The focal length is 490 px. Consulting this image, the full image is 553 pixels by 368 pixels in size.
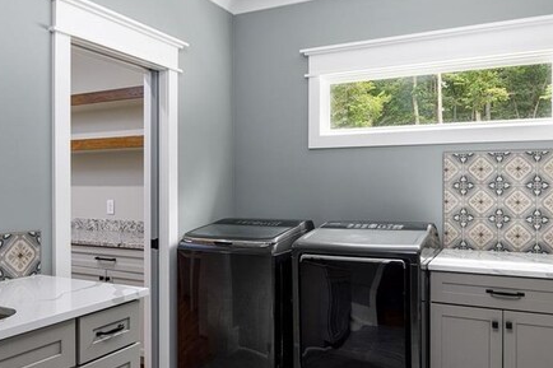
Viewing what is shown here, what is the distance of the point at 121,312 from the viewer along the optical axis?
6.15ft

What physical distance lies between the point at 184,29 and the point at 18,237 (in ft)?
5.63

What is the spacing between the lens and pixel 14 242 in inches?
82.5

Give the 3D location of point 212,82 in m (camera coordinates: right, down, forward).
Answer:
(-0.46, -0.72, 3.49)

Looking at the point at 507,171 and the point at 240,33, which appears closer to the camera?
the point at 507,171

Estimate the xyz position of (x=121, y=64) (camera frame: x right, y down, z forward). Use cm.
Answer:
(-92, -71, 291)

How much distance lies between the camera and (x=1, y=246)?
6.71 ft

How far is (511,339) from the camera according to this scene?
7.86 ft

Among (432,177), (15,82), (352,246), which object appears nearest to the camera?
(15,82)

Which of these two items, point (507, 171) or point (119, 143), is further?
point (119, 143)

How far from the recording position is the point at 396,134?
126 inches

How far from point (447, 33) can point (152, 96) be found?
1868mm

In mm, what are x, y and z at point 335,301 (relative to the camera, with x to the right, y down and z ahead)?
(308, 611, 2550)

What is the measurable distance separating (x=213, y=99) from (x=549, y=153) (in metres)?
2.16

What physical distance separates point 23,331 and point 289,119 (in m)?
2.41

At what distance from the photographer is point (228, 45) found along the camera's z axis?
370 centimetres

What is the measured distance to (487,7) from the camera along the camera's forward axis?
298 cm

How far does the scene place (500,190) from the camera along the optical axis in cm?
294

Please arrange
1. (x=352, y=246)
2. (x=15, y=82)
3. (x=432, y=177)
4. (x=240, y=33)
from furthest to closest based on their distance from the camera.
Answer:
(x=240, y=33) → (x=432, y=177) → (x=352, y=246) → (x=15, y=82)

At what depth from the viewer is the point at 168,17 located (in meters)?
3.05

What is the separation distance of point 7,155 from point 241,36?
211 centimetres

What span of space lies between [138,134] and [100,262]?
3.24 feet

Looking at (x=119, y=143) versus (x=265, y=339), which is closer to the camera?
(x=265, y=339)
